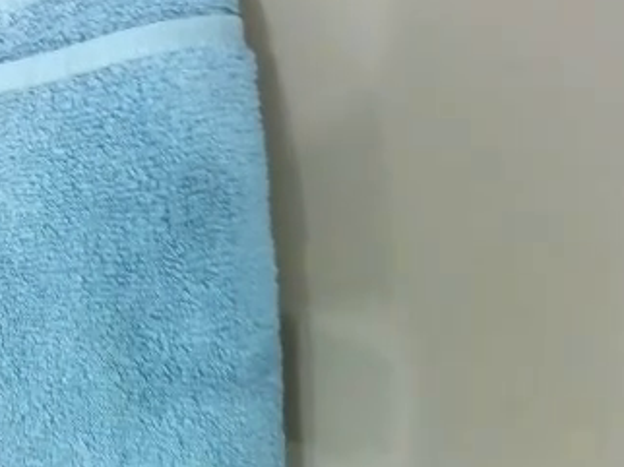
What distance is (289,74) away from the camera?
0.167 meters

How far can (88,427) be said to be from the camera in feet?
0.598

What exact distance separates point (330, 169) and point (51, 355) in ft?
0.306

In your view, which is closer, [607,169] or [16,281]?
[607,169]

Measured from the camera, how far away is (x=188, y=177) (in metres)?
0.169

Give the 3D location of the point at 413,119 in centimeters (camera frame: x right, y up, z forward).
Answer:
(2.4, 2.7, 16.2)

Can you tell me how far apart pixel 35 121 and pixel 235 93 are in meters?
0.058

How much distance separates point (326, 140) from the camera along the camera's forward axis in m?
0.167

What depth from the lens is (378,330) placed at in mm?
173

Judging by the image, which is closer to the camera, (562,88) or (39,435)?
(562,88)

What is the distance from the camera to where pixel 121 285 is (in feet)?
0.584

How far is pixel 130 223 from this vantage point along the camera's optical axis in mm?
175

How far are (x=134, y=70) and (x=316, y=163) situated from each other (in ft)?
0.165

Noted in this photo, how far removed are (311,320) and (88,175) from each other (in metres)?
0.069

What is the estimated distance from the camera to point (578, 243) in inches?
6.24

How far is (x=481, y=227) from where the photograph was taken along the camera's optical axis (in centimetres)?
16.3

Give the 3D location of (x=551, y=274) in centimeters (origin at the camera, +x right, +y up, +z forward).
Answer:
(5.7, -0.9, 16.1)

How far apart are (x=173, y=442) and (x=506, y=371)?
8.8 cm

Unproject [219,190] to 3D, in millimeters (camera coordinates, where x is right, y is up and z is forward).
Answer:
(-22, 10, 169)
